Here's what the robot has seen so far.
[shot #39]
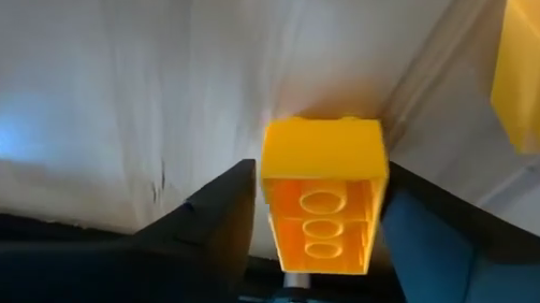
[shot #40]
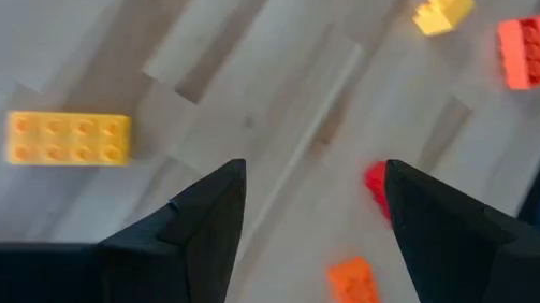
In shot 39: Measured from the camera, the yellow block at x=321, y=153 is 9.2 cm away.
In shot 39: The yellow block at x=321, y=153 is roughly 3.1 cm across.
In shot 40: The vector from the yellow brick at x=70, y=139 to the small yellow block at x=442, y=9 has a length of 28.1 cm.
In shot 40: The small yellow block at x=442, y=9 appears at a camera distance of 27.5 cm.
